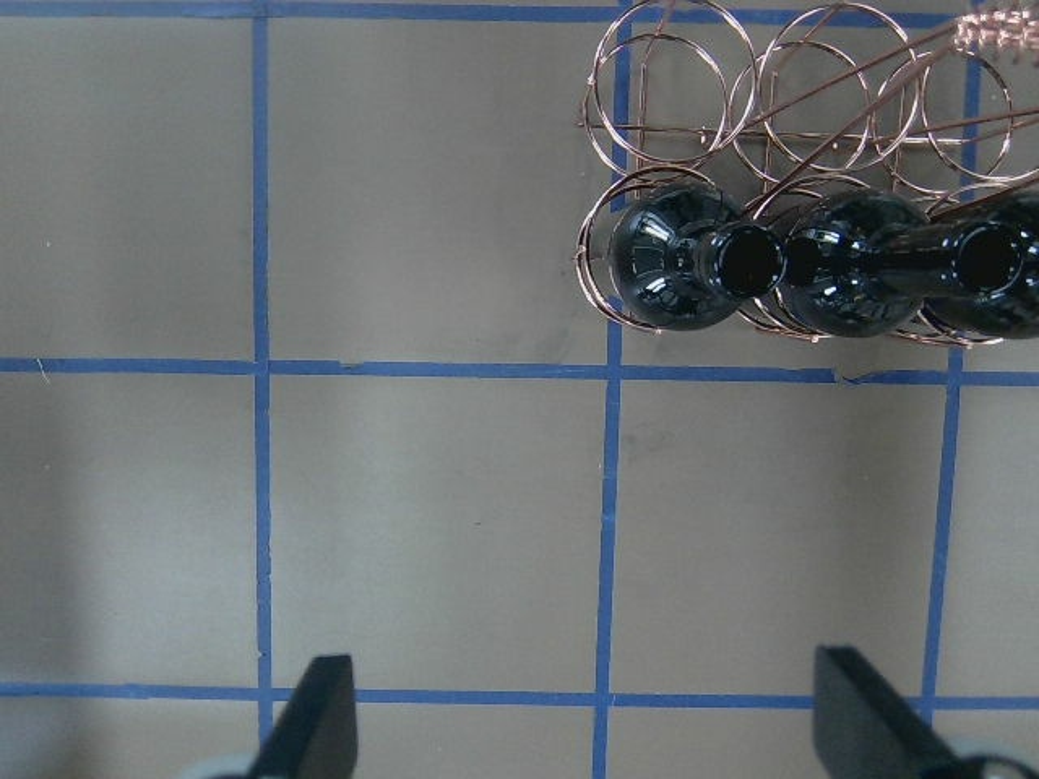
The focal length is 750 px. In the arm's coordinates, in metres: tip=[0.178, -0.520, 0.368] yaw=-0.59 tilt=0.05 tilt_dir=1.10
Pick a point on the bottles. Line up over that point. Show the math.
Bottles: at (682, 258)
Spot straight below the gripper: (545, 450)
Offset right in the picture ≈ 0.056 m
Offset up in the picture ≈ 0.106 m
Picture right, in the arm's axes = (cos(yaw), sin(yaw)) = (cos(-0.59), sin(-0.59)) = (0.831, -0.556)
Picture up, in the arm's axes = (-sin(yaw), cos(yaw)) = (0.556, 0.831)
Move = offset right · picture right + offset up · picture up = 0.056 · (0.831, -0.556) + 0.106 · (0.556, 0.831) = (0.105, 0.057) m
Goal = tip + move = (0.178, -0.520) + (0.105, 0.057) = (0.283, -0.463) m
Distance to move = √(0.105² + 0.057²) = 0.119 m
Already lined up (within 0.02 m)? 0.119 ≥ 0.02, so no
